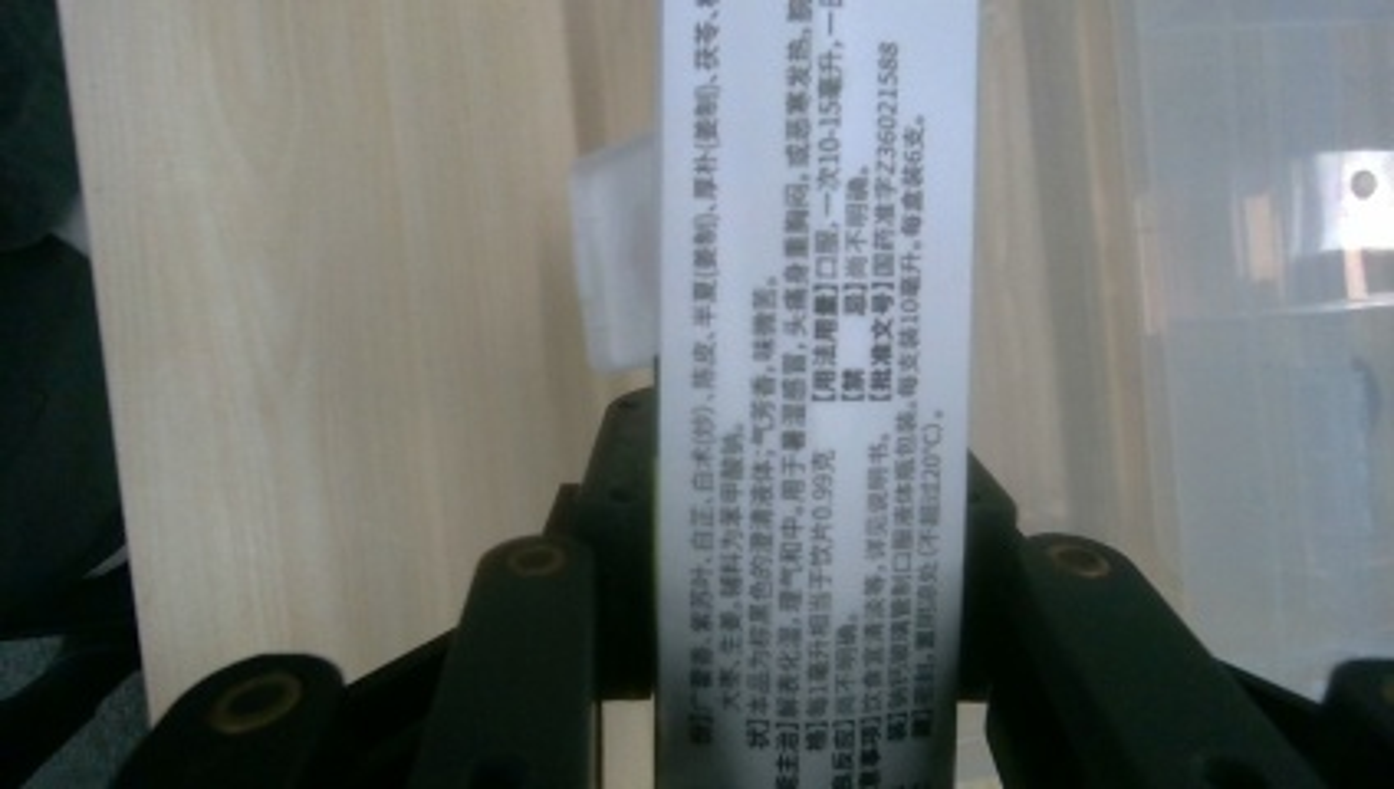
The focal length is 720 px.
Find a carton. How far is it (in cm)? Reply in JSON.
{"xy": [813, 330], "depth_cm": 7.1}
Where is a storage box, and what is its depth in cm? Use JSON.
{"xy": [1250, 330], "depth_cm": 33.5}
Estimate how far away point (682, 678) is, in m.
0.074
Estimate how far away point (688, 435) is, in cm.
7.2
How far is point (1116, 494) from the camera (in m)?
0.329
